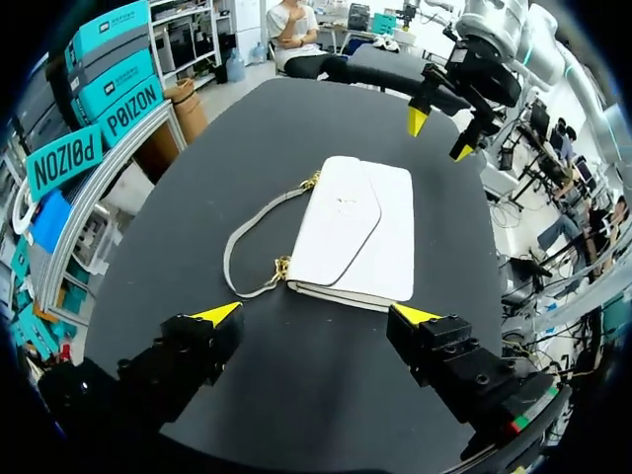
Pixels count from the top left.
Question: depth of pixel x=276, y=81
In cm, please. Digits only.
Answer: 60.9

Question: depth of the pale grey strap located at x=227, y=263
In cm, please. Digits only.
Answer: 26.7

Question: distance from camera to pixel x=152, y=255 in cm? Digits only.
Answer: 26.6

